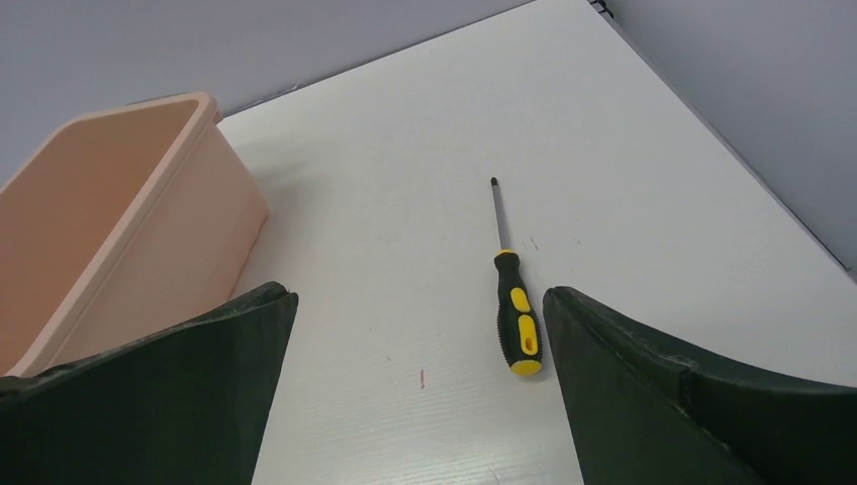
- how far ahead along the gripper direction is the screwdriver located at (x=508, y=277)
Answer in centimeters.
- About 11.3cm along the axis.
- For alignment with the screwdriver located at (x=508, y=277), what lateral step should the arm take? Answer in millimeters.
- 67mm right to line up with the screwdriver located at (x=508, y=277).
